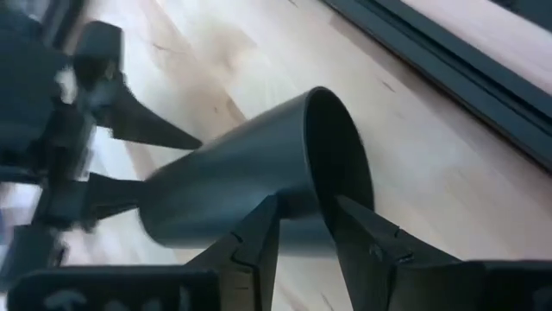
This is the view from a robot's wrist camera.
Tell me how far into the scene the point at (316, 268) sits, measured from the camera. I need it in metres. 0.166 m
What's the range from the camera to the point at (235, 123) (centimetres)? 20.8 cm
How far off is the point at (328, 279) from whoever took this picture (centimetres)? 16.2 cm
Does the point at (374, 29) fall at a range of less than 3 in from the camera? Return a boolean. false
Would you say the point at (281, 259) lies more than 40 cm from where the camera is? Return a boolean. false
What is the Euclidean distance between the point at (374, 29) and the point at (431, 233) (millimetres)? 111 mm
